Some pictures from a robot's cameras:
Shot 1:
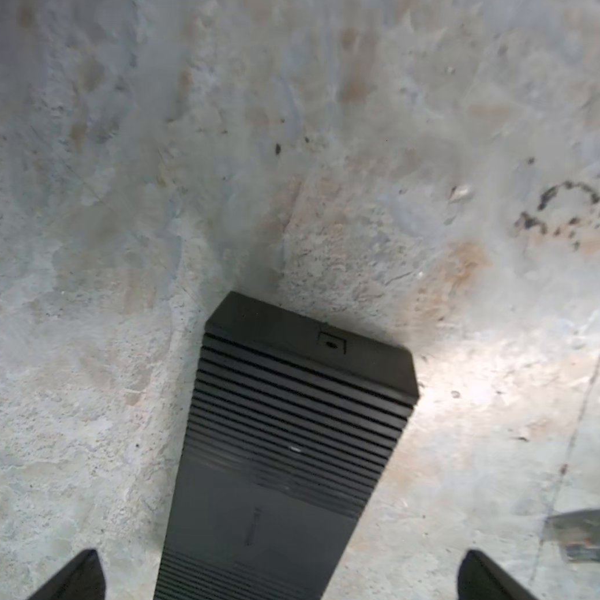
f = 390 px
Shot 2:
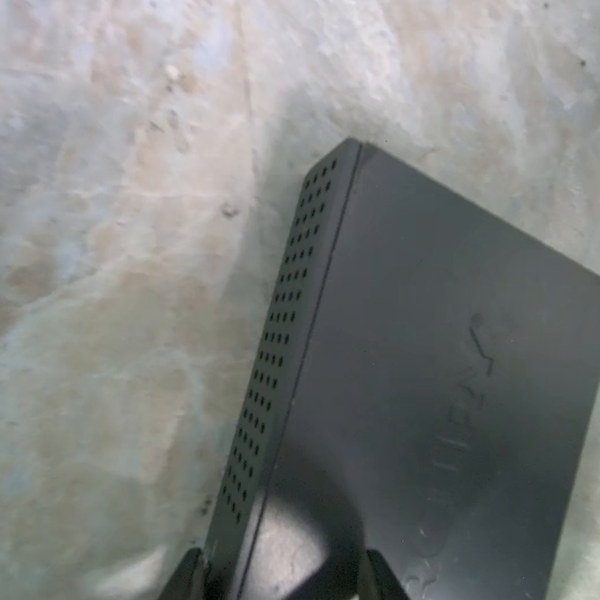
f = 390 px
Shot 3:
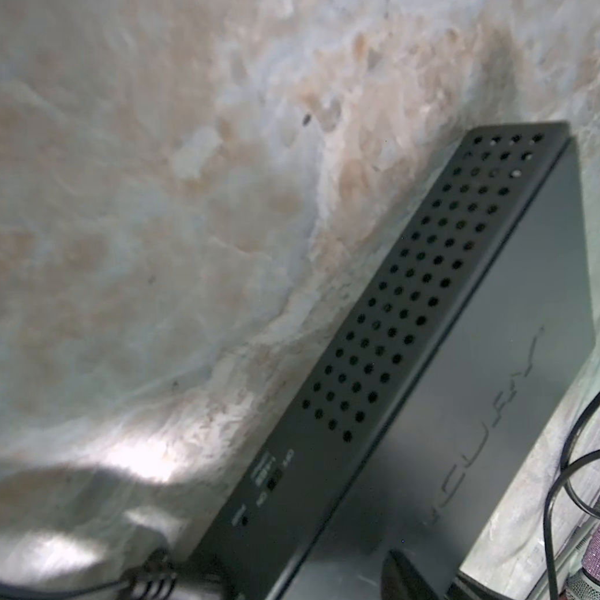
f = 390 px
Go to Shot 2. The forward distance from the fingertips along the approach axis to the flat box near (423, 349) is 2.5cm.
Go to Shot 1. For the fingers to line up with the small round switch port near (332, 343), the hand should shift 1.9cm to the right.
